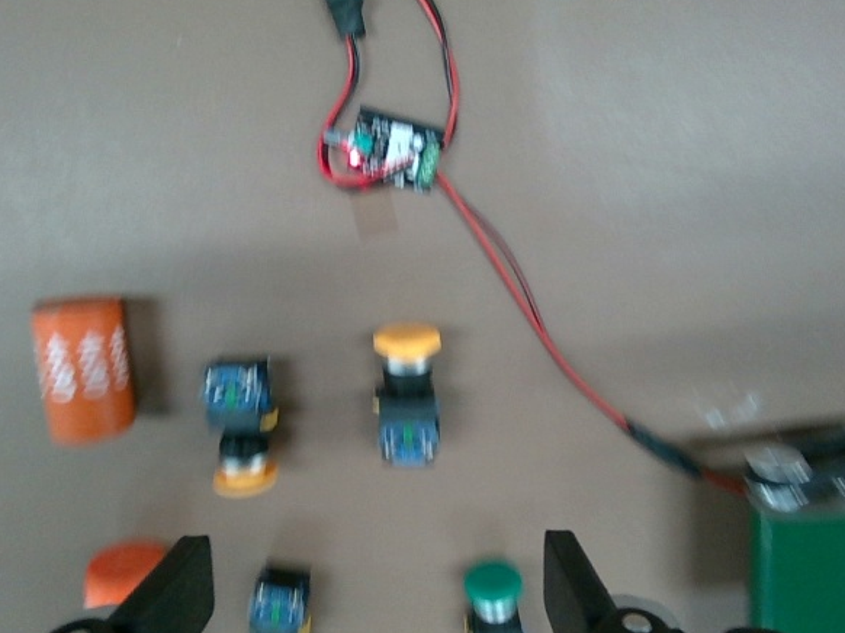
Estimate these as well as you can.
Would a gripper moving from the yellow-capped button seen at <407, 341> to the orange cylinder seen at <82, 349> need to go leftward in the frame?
yes
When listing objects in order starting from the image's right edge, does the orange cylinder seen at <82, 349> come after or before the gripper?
after
